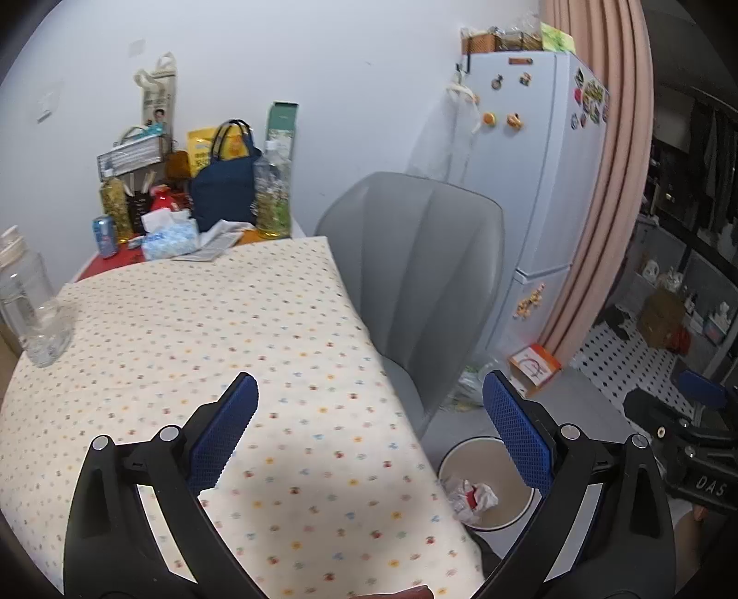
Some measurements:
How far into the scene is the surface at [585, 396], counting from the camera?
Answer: It's about 112.6 cm away.
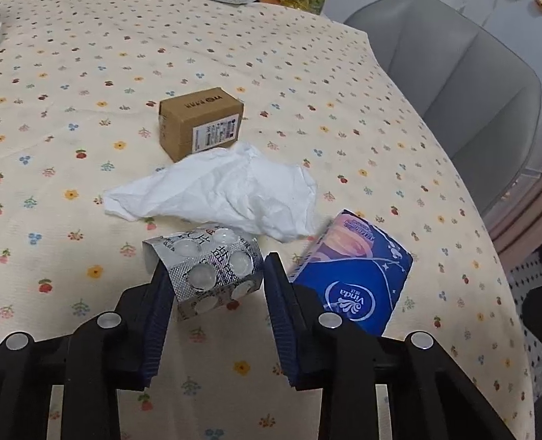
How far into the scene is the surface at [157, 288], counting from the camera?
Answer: It's about 9.4 cm away.
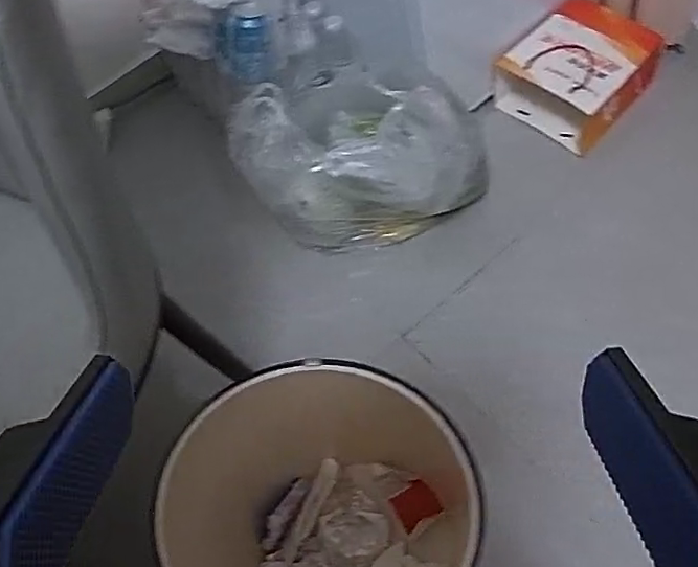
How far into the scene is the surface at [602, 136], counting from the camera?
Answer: It's about 105.1 cm away.
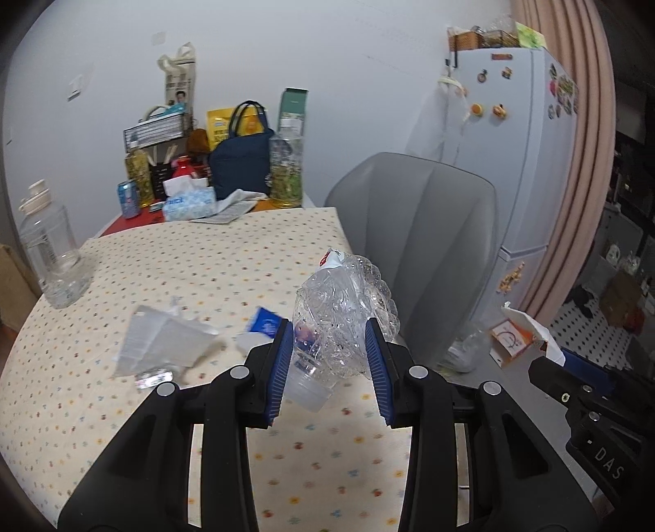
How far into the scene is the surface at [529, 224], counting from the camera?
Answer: It's about 76.3 cm away.
